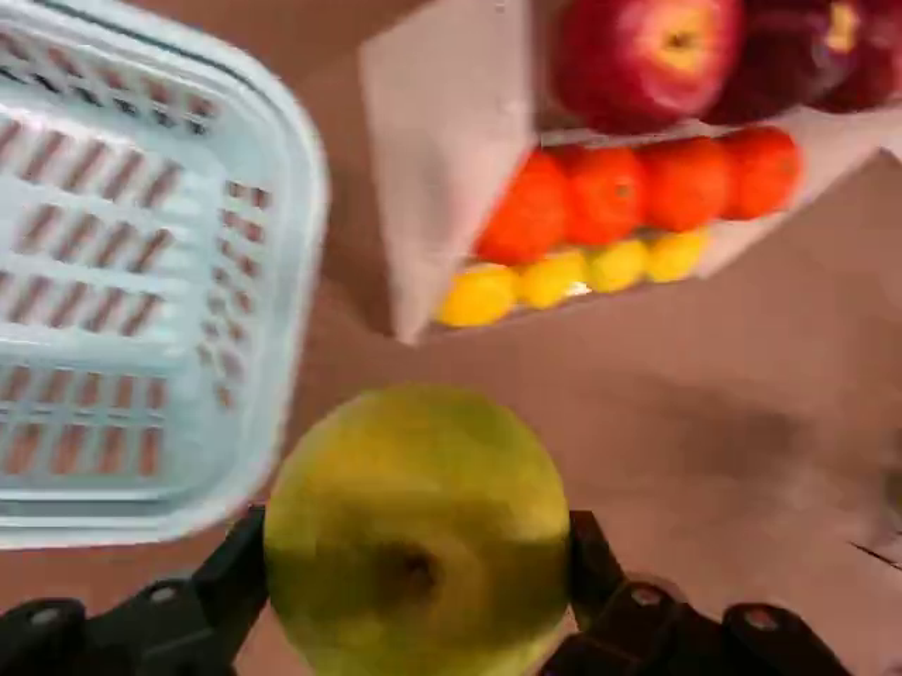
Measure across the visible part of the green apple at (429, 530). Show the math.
Actual size ≈ 7.0 cm
Endpoints: (265, 530), (568, 530)
Size in pixels = 568 − 265 = 303 px
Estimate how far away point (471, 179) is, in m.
0.302
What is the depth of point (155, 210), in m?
0.380
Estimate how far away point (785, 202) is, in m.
0.421
